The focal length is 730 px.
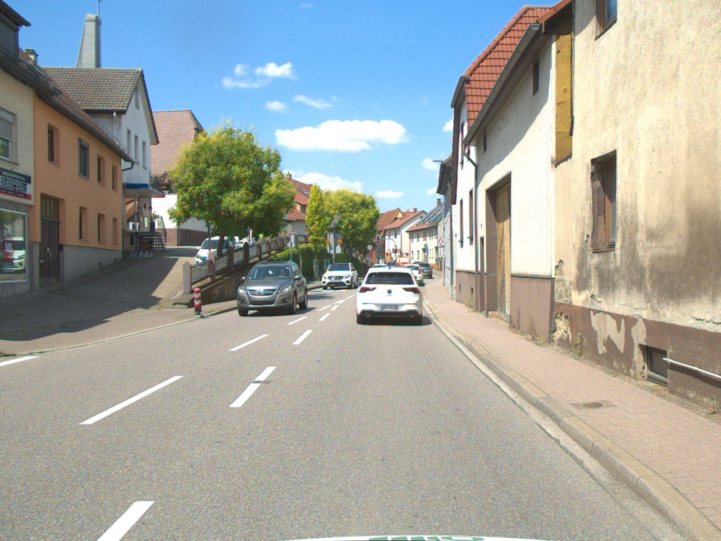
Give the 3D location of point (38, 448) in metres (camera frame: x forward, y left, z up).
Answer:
(6.26, 2.72, -1.43)

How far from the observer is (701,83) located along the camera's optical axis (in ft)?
22.1

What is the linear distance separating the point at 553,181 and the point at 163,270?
89.0 ft

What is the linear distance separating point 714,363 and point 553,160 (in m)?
6.24

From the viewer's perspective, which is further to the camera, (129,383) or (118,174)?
(118,174)

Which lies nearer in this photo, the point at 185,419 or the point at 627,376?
the point at 185,419

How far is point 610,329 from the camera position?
9.35 metres

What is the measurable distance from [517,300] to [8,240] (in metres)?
16.4

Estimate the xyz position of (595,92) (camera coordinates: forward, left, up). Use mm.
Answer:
(9934, -3251, 2343)

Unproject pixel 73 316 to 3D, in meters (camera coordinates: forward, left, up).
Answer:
(20.77, 8.05, -1.22)

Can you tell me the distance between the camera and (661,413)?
6685mm

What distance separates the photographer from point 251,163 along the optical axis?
31.4 meters

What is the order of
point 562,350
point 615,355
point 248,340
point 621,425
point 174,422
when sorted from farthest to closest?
point 248,340
point 562,350
point 615,355
point 174,422
point 621,425

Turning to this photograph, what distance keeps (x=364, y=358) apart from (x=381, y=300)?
6.24 metres

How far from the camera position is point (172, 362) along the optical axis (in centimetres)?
1166

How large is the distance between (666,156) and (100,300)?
2202cm

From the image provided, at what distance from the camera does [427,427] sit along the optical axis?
23.0ft

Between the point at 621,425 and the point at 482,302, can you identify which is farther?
the point at 482,302

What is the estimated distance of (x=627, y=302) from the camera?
8.69 meters

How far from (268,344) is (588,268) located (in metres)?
6.75

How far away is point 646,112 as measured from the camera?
26.5 ft

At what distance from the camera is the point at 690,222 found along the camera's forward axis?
23.1ft

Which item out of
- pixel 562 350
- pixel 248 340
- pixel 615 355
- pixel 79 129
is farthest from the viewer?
pixel 79 129
